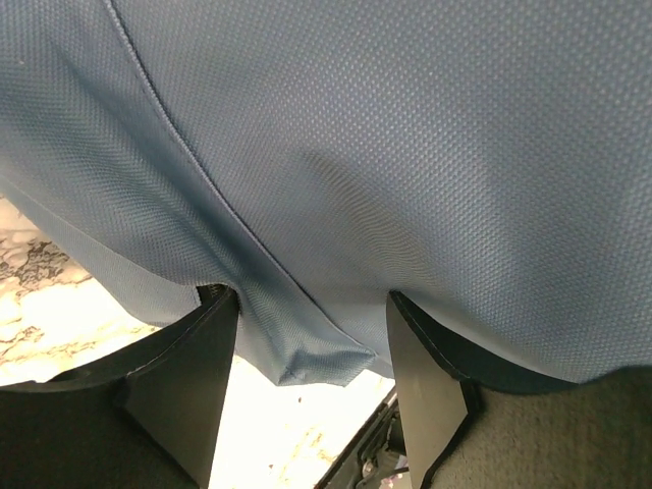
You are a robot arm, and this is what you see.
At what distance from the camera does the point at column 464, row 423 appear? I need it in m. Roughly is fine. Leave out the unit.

0.06

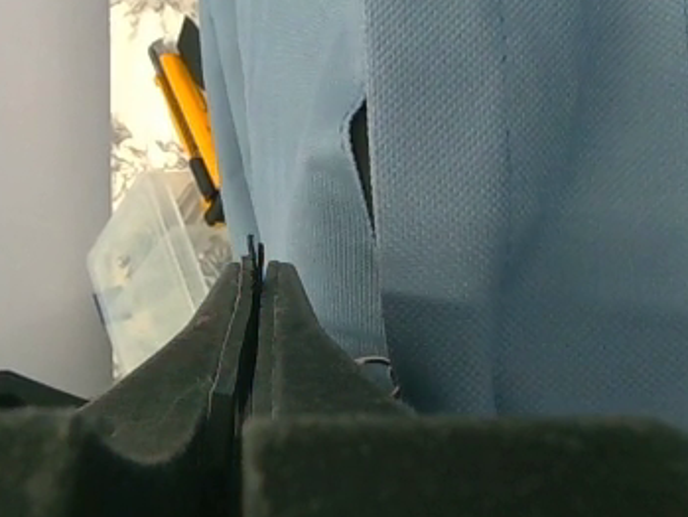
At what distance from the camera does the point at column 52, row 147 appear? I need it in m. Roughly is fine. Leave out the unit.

0.64

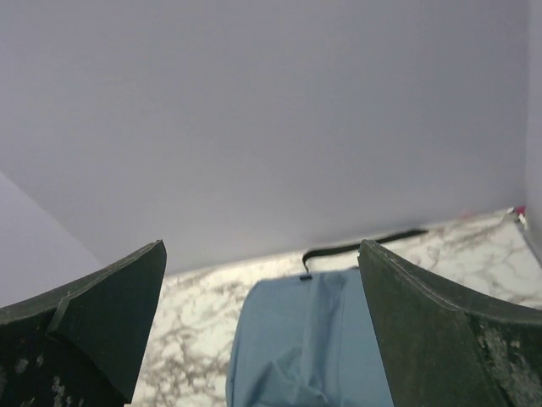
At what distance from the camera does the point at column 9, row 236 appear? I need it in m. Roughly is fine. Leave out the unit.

0.85

